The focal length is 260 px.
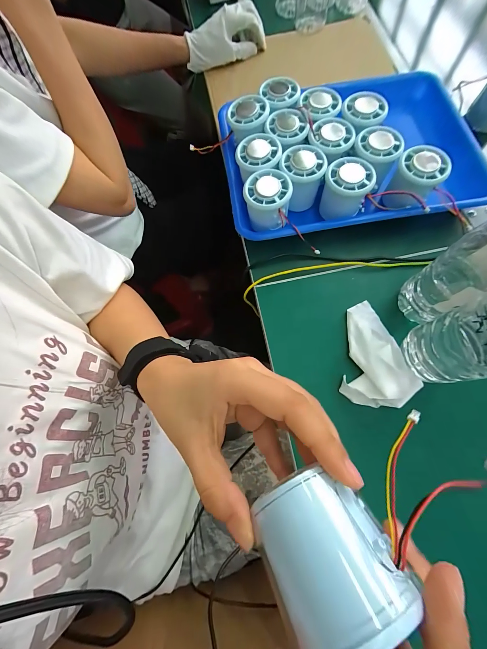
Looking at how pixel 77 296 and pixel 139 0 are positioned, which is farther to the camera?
pixel 139 0

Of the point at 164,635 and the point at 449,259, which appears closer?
the point at 449,259

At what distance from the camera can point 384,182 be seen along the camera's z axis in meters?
0.328

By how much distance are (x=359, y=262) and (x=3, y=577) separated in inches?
16.16

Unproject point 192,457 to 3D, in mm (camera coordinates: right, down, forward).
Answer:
(-29, 76, 148)

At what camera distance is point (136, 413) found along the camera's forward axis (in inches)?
11.75

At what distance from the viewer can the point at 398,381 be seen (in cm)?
28.0

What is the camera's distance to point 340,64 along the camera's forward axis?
55.2 cm

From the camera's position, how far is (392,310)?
31.7cm

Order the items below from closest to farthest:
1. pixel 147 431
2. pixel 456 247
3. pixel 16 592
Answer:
pixel 16 592, pixel 456 247, pixel 147 431

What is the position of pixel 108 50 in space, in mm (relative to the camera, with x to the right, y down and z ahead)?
(-222, -449, 430)

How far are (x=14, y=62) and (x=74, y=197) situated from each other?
15.9 cm

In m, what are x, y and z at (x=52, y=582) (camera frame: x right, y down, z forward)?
(-0.131, 0.177, 0.180)

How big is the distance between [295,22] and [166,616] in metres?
0.961

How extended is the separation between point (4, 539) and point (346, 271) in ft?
1.255

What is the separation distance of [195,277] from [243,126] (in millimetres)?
533

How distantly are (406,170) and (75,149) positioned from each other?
0.389 metres

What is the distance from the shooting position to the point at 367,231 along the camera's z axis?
13.80 inches

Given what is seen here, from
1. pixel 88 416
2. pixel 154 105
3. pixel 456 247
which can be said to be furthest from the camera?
pixel 154 105

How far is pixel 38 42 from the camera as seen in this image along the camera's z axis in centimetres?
27.0

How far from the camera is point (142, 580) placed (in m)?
0.324

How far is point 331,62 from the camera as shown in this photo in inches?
21.25

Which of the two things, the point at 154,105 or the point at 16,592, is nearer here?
the point at 16,592
